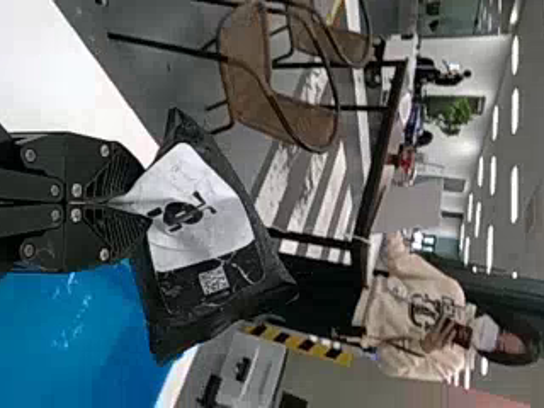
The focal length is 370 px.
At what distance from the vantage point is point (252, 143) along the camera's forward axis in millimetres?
2544

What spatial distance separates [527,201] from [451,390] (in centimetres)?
500.9

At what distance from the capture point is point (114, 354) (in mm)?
535

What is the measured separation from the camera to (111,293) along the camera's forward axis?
0.521m

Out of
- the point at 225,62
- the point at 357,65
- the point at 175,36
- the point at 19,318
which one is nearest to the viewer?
the point at 19,318

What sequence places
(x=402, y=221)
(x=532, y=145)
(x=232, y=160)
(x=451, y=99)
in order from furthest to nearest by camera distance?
1. (x=451, y=99)
2. (x=532, y=145)
3. (x=232, y=160)
4. (x=402, y=221)

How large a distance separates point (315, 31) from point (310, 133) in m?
0.535

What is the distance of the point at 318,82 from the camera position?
145.52 inches

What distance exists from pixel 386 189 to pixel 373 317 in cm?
57.0

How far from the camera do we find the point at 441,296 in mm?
1640

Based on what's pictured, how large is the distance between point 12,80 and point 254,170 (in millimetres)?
2268

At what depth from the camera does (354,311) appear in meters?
1.729

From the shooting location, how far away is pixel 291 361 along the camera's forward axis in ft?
8.138

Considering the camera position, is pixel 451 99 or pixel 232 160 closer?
pixel 232 160

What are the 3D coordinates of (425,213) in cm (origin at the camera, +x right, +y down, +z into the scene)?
(56.0, 3.4, 135.0)

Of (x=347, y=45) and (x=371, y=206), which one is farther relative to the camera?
(x=347, y=45)

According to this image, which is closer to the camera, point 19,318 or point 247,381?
point 19,318

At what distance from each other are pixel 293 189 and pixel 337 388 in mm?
1716

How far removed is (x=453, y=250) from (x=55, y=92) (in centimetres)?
1028.4

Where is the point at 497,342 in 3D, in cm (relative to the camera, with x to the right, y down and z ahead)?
(93.4, 57.7, 153.4)

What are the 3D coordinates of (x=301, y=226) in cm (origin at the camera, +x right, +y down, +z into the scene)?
(29.5, 23.0, 370.6)

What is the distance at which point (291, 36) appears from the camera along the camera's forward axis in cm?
183.6

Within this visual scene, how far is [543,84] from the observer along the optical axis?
19.938ft
